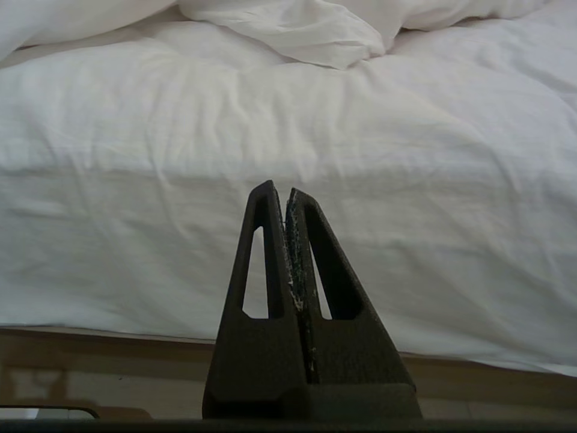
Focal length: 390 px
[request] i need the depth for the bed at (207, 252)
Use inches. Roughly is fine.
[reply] 14 inches
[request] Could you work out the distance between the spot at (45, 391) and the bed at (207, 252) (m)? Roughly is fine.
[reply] 0.56 metres
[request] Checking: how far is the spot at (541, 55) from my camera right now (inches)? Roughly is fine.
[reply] 16 inches
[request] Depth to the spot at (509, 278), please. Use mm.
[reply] 350 millimetres
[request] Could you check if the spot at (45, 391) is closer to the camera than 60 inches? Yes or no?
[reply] yes
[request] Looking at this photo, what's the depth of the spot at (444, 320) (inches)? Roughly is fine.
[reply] 15 inches
